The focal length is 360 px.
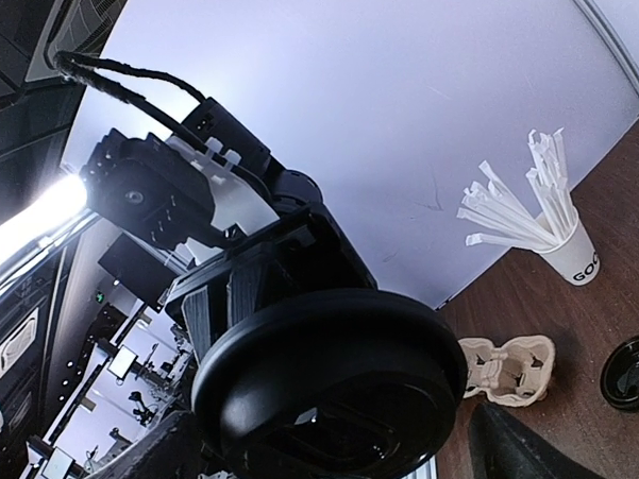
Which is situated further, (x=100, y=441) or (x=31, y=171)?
(x=100, y=441)

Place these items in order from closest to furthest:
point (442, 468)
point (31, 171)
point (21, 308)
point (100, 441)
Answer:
point (442, 468) < point (31, 171) < point (100, 441) < point (21, 308)

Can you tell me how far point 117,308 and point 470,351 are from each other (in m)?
4.45

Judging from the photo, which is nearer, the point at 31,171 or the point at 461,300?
the point at 461,300

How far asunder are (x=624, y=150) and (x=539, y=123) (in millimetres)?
181

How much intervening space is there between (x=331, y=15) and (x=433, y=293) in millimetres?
626

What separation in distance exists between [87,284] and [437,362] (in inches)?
181.59

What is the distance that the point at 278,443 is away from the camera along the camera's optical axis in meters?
0.09

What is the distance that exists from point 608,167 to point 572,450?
0.50m

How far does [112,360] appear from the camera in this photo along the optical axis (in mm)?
2954

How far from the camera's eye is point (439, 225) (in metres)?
0.72

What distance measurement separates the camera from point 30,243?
516mm

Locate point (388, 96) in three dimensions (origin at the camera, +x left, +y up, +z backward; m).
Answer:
(-0.124, 0.261, -0.613)

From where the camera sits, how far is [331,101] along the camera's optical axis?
2.066 feet

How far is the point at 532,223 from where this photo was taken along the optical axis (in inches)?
17.35

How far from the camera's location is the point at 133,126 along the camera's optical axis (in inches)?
26.39

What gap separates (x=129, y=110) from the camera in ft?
2.15

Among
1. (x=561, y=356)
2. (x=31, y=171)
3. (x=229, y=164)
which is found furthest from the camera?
(x=31, y=171)

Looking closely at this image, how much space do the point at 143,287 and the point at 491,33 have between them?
0.99 meters

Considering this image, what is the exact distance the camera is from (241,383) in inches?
3.33

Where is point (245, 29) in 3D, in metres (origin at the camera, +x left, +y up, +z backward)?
(0.139, 0.385, -0.576)

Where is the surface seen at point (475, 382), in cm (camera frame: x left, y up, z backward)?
(-24.7, -22.9, -50.7)

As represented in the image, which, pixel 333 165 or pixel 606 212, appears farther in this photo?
pixel 333 165
